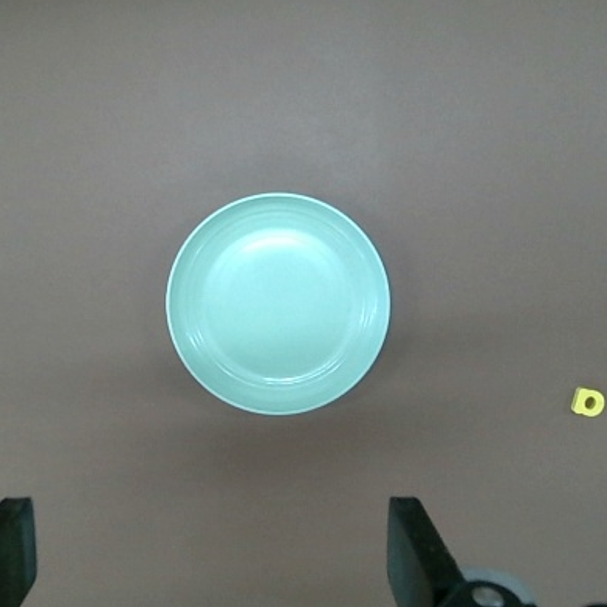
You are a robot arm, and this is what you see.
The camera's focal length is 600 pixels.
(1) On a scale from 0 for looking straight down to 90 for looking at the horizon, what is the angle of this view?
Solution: About 7 deg
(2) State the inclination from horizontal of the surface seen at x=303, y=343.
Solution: About 1 deg
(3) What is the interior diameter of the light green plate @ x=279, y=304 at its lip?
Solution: About 18.2cm
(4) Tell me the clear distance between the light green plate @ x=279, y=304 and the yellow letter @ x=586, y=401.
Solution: About 18.5cm
